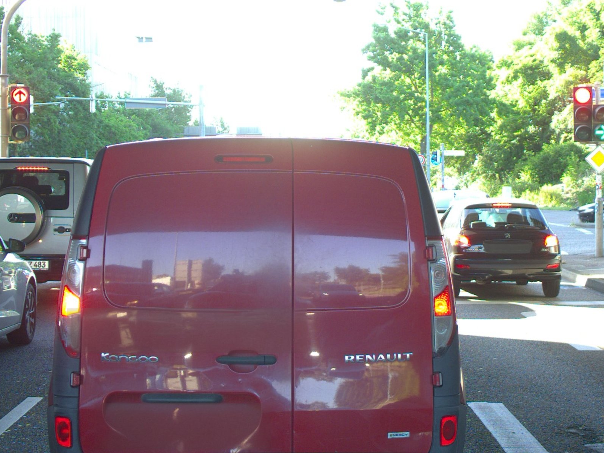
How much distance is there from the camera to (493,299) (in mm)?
18234

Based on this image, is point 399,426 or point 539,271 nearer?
point 399,426

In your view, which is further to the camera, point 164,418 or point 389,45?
point 389,45

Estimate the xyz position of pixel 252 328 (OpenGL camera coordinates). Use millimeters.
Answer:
(-194, -396, -5062)

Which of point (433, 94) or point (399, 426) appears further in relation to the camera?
point (433, 94)

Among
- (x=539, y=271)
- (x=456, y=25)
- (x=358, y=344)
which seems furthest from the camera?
(x=456, y=25)

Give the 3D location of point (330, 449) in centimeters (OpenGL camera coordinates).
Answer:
(11, -87, -506)

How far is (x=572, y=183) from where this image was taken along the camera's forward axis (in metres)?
76.7

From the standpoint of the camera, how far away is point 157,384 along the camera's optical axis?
5.11m

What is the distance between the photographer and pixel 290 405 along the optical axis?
16.6ft

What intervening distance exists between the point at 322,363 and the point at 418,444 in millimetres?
499

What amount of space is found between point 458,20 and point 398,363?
68.3m

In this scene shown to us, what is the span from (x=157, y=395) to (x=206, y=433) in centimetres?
24

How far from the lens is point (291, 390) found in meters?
5.05

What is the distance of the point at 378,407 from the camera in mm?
5090

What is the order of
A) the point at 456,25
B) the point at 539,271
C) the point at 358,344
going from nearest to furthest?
the point at 358,344 → the point at 539,271 → the point at 456,25

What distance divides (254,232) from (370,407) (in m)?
0.82

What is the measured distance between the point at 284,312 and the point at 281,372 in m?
0.24

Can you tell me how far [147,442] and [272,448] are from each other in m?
0.49

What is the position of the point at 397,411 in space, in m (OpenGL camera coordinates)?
(0.38, -0.72, -5.10)

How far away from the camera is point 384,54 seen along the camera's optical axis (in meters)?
73.8

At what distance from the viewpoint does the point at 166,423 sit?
510cm

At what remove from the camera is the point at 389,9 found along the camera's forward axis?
75.5 m
